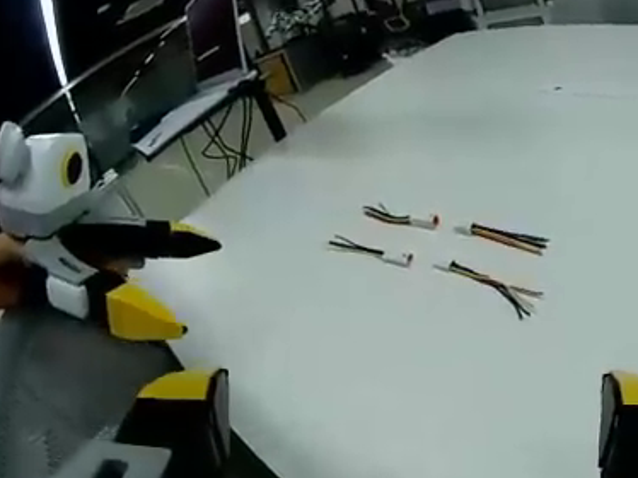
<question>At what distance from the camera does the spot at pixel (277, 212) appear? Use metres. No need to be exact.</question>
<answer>0.48 m</answer>
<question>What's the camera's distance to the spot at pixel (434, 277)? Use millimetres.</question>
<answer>272 mm</answer>
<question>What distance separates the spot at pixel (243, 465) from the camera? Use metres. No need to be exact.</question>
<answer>0.21 m</answer>
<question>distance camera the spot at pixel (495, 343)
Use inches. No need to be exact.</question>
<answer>8 in</answer>
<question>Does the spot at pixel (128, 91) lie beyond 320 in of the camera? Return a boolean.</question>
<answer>false</answer>
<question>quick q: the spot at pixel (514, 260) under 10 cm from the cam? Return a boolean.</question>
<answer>false</answer>
